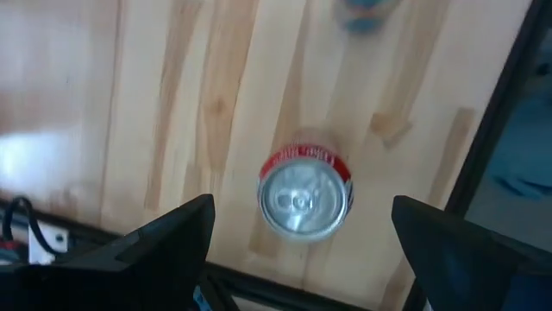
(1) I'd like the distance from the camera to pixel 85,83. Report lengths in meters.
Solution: 0.308
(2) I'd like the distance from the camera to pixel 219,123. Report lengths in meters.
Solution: 0.297
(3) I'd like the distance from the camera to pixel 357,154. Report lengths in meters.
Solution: 0.283
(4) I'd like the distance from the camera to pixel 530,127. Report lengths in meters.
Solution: 0.268
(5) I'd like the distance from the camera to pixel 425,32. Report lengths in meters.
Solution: 0.250
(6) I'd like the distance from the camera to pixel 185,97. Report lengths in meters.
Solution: 0.296
